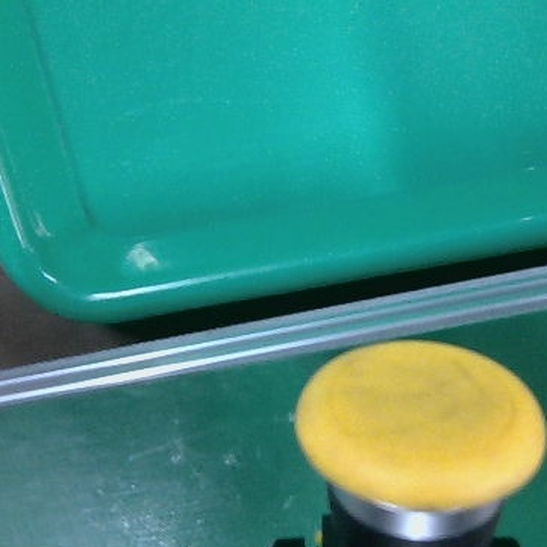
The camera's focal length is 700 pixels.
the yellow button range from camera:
12.2 cm.
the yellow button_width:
4.4 cm.
